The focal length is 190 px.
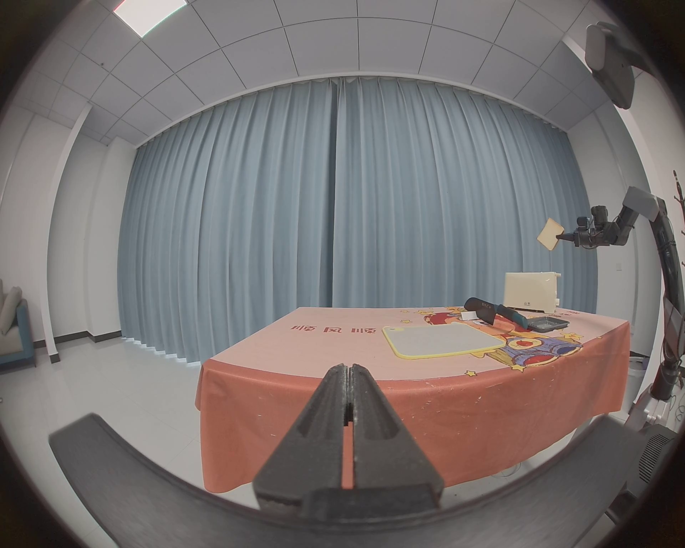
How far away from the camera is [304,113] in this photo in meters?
1.31

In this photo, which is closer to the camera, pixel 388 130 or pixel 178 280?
pixel 388 130

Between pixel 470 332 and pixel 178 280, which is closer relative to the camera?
pixel 470 332

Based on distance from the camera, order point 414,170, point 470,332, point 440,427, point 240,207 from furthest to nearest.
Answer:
point 240,207, point 414,170, point 470,332, point 440,427

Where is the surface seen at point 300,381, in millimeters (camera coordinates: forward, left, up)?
(234, 58, -155)

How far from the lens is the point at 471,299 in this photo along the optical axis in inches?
21.49

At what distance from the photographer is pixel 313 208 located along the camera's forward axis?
1.30 meters

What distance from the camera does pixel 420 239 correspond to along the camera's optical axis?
48.70 inches

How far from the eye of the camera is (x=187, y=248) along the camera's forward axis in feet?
4.56

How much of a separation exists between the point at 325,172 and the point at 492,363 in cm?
143.0

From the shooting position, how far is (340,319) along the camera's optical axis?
0.60 metres

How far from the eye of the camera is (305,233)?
130.1 cm

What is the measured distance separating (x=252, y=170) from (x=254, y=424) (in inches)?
66.60

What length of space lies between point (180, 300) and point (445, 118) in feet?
9.71

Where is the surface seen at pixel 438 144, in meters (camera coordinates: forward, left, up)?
(1.248, -0.807, 1.066)

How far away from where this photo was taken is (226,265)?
4.470 feet

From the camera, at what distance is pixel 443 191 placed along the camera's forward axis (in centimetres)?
123.3

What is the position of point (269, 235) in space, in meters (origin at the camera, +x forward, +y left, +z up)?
(1.329, 0.546, 0.275)

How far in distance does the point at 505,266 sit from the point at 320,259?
1454 mm

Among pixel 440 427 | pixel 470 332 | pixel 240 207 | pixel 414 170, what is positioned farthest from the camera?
pixel 240 207

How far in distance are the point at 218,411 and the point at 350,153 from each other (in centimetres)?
160.4

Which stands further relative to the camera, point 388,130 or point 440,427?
point 388,130

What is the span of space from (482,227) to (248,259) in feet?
6.04
